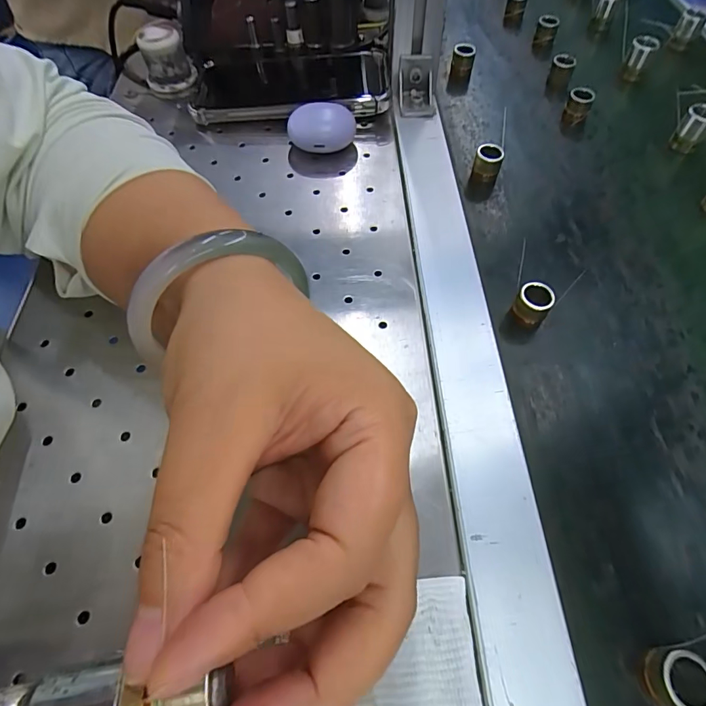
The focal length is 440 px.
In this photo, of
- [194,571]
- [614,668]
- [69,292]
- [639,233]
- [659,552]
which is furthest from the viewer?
[639,233]

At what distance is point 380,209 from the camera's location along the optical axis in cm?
31.9

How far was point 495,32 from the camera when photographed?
0.45 m

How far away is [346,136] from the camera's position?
34.0 cm

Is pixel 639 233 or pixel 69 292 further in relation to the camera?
pixel 639 233

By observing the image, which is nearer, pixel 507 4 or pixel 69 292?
pixel 69 292

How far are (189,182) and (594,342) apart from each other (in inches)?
9.55

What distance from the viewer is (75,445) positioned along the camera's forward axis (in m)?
0.24

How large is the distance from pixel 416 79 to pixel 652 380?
0.975 ft

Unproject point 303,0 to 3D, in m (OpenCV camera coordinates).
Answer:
(-0.041, -0.295, 0.359)

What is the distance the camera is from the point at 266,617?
10.0 centimetres

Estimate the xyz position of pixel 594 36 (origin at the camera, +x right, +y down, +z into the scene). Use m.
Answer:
(0.256, -0.336, 0.445)

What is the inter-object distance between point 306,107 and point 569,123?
22.7cm

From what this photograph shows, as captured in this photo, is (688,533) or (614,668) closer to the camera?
(614,668)

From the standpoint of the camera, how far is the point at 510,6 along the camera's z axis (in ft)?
1.48

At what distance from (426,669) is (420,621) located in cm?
1.6

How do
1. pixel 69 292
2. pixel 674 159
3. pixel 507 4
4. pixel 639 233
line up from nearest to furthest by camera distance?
pixel 69 292, pixel 639 233, pixel 674 159, pixel 507 4

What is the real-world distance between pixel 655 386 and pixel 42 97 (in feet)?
1.18

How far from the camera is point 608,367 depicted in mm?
257

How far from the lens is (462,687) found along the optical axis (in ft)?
0.57

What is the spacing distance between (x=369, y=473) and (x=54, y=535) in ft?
0.60

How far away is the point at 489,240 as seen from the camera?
308 mm

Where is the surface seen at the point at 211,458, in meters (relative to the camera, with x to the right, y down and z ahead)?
(-0.036, 0.026, 0.115)
